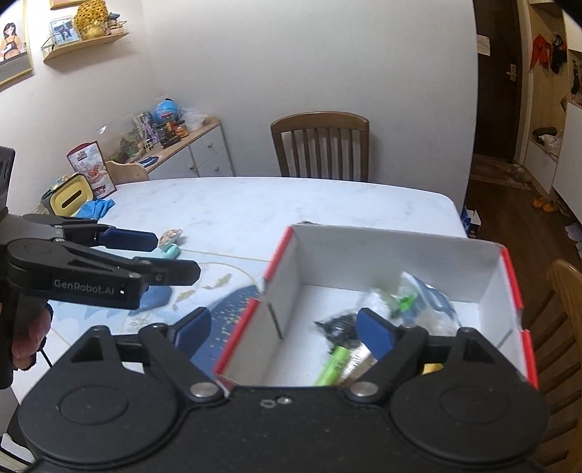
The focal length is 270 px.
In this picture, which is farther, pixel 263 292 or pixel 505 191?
pixel 505 191

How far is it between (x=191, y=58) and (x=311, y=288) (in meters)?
1.38

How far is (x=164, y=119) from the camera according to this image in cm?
121.2

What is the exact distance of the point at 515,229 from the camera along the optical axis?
1.42m

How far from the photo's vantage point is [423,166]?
1.16 meters

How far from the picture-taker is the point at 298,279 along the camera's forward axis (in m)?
0.39

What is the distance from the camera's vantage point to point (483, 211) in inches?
64.11

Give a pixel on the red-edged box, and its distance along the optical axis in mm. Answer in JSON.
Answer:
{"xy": [382, 255], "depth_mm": 326}

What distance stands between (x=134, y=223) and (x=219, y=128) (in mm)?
885

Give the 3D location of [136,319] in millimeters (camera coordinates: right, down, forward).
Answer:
(-255, 121, 401)

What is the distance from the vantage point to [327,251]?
350 millimetres

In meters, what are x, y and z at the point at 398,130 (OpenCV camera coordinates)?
(0.519, -0.547, 1.094)

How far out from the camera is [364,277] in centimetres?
35.8

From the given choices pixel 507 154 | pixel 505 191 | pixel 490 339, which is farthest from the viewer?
pixel 507 154

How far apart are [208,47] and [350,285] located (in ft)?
4.42

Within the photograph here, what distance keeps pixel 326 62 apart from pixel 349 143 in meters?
0.40

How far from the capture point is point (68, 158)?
0.76 metres

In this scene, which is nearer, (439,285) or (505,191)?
(439,285)
